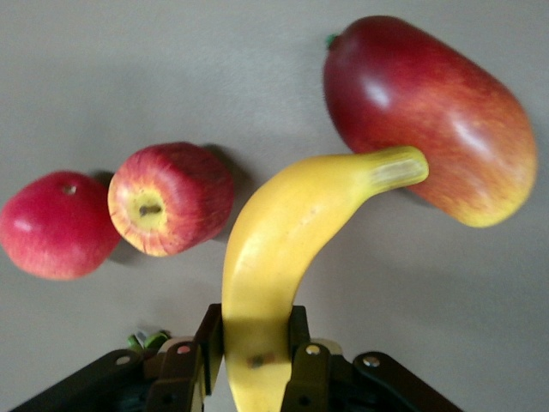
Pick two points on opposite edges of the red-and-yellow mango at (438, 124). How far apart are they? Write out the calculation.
Actual size ≈ 11.5 cm
Endpoints: (328, 49), (531, 187)
Apparent size = √((531 − 328)² + (187 − 49)²) = 245 px
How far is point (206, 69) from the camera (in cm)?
22.3
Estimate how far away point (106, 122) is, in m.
0.257
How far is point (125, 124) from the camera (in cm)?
25.2
